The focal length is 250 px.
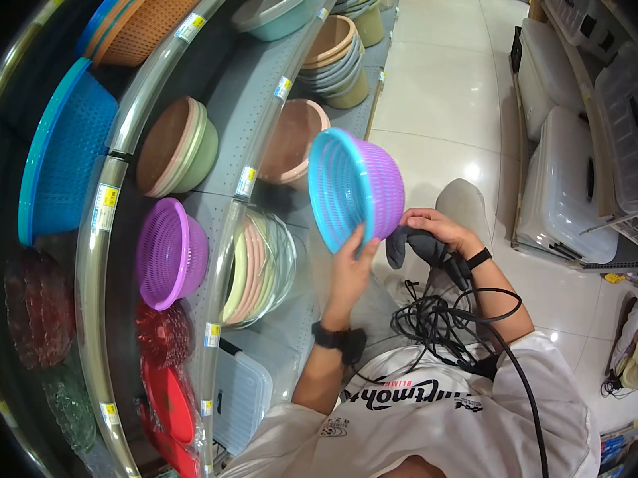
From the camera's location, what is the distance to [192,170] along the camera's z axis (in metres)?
0.530

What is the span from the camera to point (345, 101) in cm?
106.0

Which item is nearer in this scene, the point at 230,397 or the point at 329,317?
the point at 329,317

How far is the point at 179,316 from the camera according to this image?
1.718 ft

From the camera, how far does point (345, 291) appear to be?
0.383 m

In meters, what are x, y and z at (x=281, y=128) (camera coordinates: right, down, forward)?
(-0.175, -0.502, 1.028)

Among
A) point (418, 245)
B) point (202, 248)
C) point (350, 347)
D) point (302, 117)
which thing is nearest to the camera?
point (350, 347)

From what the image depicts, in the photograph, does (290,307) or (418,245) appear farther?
(290,307)

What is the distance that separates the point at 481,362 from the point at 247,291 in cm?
56.6

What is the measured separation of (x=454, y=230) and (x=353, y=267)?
21.3 cm

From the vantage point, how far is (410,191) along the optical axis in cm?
110.7

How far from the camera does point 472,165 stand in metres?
0.992

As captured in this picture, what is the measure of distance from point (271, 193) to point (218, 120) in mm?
621

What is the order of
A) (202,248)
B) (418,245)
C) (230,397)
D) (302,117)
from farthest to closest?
(302,117)
(230,397)
(202,248)
(418,245)

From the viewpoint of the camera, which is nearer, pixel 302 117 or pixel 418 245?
pixel 418 245

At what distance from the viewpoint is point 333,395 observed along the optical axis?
40.5 centimetres

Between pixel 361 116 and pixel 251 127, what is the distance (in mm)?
739

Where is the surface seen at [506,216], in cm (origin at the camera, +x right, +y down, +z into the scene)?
(87.7, -10.8, 90.1)

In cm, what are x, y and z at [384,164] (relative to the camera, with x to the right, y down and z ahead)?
(11.2, -12.8, 40.1)

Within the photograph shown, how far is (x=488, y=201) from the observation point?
958 mm

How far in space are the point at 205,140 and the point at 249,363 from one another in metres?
0.739

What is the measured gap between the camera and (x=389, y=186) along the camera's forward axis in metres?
0.399

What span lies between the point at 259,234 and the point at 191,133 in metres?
0.321
